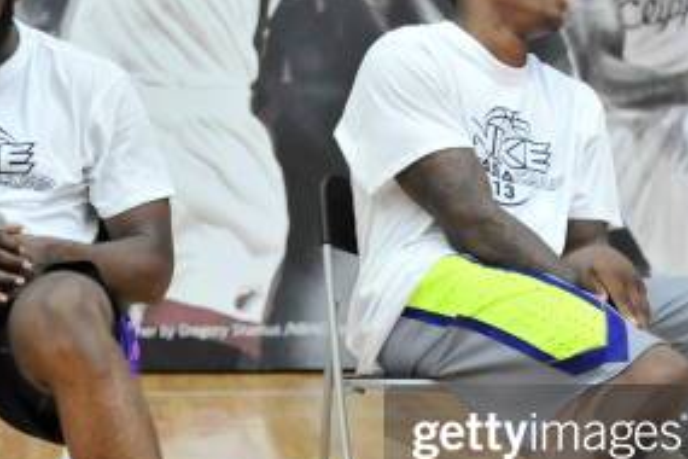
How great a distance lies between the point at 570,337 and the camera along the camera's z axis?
11.2 ft

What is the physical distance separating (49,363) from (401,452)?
3.74 metres

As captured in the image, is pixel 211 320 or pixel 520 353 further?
pixel 211 320

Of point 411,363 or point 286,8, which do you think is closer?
point 411,363

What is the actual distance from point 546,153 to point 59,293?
3.41 feet

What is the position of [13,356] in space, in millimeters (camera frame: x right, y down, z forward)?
(-515, 197, 3242)

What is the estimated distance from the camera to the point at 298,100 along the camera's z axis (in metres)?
8.76

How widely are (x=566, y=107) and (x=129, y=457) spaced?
120 cm

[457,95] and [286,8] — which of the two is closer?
[457,95]

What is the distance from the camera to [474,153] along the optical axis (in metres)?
3.64

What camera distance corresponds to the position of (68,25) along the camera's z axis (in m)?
8.68

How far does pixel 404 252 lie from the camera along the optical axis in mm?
3681

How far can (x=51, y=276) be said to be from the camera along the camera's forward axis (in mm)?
3225

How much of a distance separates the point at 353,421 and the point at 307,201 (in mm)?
1733

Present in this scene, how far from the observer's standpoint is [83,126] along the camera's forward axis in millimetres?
3553

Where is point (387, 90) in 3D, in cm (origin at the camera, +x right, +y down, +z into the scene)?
(8, -24, 370)

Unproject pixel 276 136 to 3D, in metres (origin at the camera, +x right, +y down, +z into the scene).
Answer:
(-0.28, -0.39, 8.75)

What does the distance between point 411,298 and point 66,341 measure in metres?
0.73

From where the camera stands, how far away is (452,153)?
361cm

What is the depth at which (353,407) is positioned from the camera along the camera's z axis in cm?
750

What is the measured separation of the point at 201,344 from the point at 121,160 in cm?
529
